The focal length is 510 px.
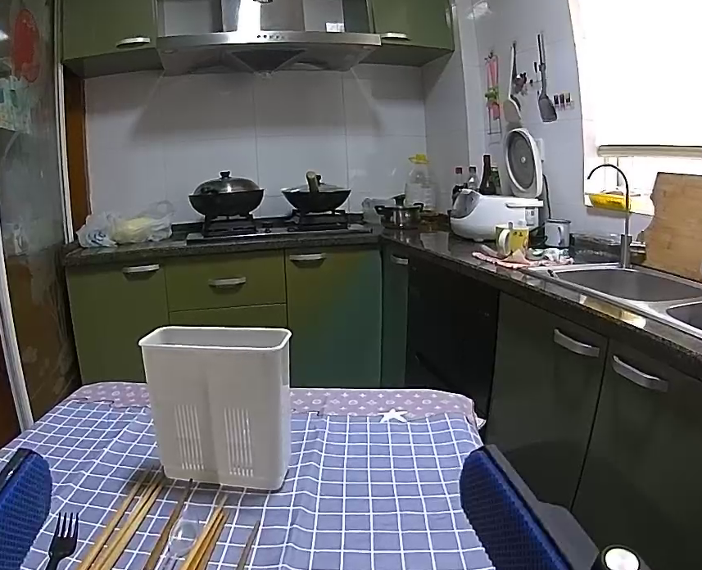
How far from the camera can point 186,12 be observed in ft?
7.074

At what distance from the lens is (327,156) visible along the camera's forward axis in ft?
8.168

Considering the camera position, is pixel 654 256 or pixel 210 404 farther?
pixel 654 256

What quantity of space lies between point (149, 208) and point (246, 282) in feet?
2.043

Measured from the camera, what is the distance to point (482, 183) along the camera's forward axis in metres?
2.072

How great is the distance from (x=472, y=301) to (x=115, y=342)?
4.517 ft

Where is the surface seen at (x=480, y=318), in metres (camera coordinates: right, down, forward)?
(0.350, 0.086, 1.324)

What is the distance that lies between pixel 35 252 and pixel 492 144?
75.16 inches

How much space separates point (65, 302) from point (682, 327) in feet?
6.655

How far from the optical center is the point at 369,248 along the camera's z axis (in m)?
2.046

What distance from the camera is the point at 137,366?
189.3 centimetres

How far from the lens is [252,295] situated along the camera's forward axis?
6.430 ft

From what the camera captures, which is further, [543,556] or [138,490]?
[138,490]

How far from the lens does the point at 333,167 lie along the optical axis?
250.9cm

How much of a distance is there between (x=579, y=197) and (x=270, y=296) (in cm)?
123.7

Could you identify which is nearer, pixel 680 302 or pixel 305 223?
pixel 680 302

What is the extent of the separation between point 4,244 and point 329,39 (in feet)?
4.836

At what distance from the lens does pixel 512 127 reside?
1965 millimetres

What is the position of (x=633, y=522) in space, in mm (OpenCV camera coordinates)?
(528, 400, 726)

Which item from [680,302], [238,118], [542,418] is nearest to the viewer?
[680,302]

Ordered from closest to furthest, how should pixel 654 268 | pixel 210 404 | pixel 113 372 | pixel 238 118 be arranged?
1. pixel 210 404
2. pixel 654 268
3. pixel 113 372
4. pixel 238 118

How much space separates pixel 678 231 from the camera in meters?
1.176

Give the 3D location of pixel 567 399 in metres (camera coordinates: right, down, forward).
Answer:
(0.455, 0.223, 0.957)
